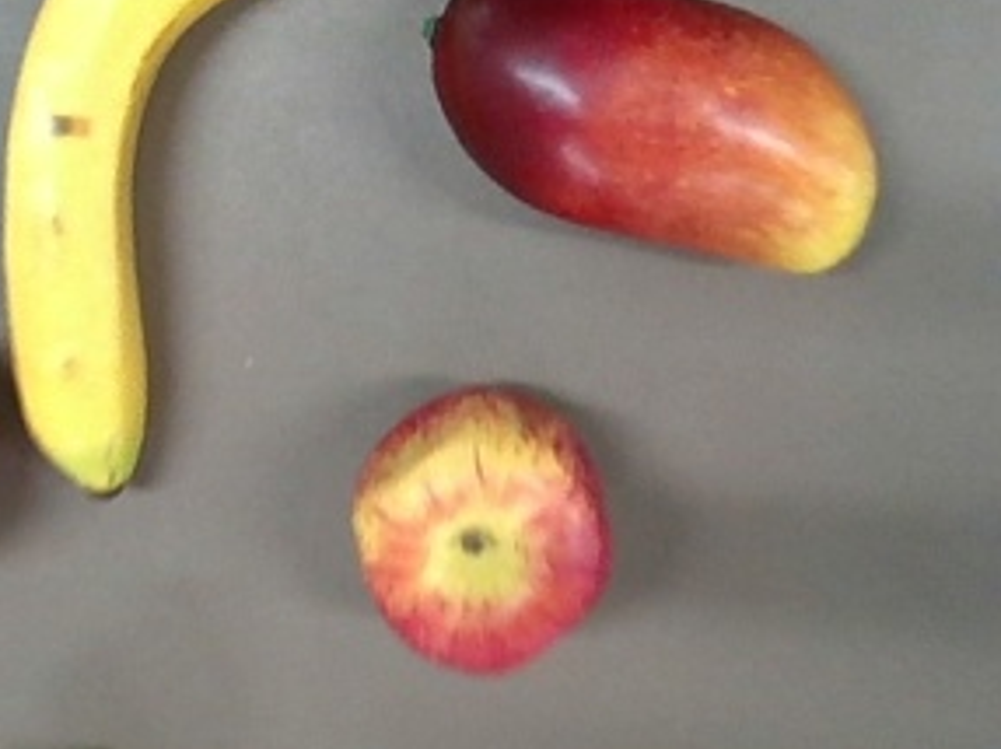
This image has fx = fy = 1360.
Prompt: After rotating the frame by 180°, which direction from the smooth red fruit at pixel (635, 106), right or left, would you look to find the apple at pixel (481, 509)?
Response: right

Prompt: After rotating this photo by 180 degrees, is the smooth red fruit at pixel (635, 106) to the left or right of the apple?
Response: left

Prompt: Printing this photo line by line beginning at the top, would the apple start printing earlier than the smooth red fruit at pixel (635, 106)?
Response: no

